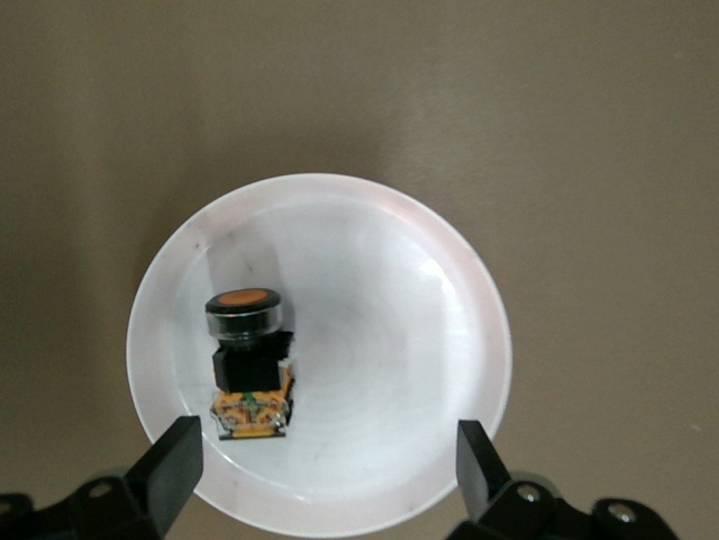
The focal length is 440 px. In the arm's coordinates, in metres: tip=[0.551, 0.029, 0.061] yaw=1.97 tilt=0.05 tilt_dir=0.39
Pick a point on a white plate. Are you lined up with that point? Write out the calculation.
White plate: at (398, 317)
Where the gripper would land: (340, 367)
Offset right in the image: about 0.030 m
Offset up in the image: about 0.025 m
Image right, in the arm's axes = (cos(yaw), sin(yaw)) = (cos(1.97), sin(1.97)) = (-0.389, 0.921)
Image up, in the arm's axes = (-sin(yaw), cos(yaw)) = (-0.921, -0.389)
Move = offset right * image right + offset up * image up = 0.030 * (-0.389, 0.921) + 0.025 * (-0.921, -0.389) = (-0.035, 0.018) m
Goal = tip + move = (0.551, 0.029) + (-0.035, 0.018) = (0.516, 0.047) m
Length of the move = sqrt((-0.035)^2 + 0.018^2) = 0.039 m
Lined up (within 0.02 m)? 0.039 >= 0.02, so no
